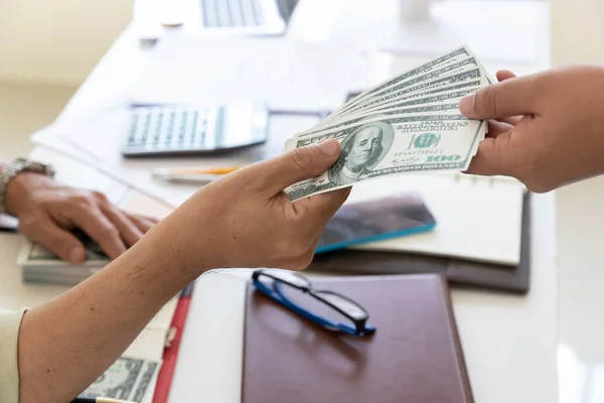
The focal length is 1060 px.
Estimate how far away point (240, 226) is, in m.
0.834
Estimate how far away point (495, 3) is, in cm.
151.4
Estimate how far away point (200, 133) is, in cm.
120.7
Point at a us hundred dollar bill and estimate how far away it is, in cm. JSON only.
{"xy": [392, 148], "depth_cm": 83.6}
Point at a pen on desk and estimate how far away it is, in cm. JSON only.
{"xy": [194, 171], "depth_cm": 116.2}
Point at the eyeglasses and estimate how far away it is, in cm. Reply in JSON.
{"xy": [313, 301], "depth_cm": 96.5}
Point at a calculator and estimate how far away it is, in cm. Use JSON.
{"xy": [194, 129], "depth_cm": 121.5}
